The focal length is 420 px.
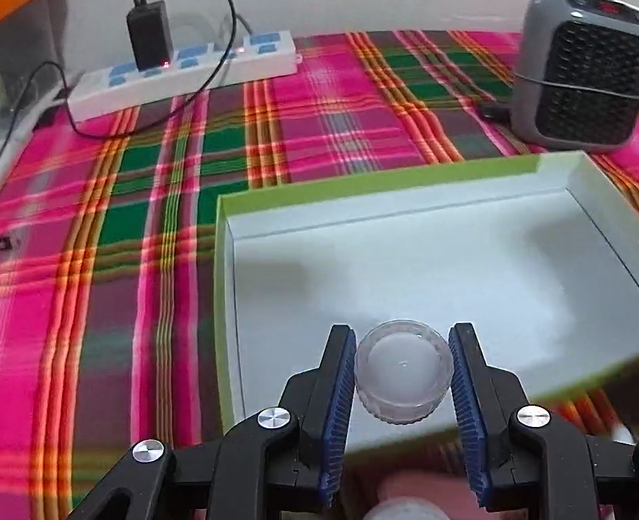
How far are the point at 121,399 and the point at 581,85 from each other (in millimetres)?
357

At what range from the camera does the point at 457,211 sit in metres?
0.255

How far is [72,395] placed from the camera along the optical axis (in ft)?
0.629

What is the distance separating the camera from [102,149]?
1.112 feet

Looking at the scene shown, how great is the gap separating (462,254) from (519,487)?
185mm

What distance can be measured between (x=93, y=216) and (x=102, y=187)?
0.033m

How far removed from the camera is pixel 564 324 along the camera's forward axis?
19.6 centimetres

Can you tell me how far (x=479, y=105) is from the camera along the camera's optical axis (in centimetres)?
33.9

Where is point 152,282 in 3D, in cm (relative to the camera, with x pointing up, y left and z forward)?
(-1.4, 10.0, 23.8)

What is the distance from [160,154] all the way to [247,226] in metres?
0.136

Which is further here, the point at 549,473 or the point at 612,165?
the point at 612,165

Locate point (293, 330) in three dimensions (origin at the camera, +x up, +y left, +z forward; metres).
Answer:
(-0.035, 0.014, 0.210)

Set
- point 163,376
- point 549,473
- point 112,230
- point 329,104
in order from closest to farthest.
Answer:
point 549,473 < point 163,376 < point 112,230 < point 329,104

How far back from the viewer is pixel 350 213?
250 mm

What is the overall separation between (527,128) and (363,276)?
183mm

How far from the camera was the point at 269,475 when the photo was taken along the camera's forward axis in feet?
0.230

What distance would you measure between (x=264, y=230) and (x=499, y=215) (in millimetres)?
147

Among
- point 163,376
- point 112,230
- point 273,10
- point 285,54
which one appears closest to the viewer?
point 163,376

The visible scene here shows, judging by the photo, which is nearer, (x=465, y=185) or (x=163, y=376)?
(x=163, y=376)

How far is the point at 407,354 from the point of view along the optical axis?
0.359 ft

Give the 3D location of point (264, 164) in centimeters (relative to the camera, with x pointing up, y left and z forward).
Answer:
(6.8, 4.1, 30.0)

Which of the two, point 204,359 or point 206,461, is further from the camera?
point 204,359

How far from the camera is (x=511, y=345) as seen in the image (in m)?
0.193
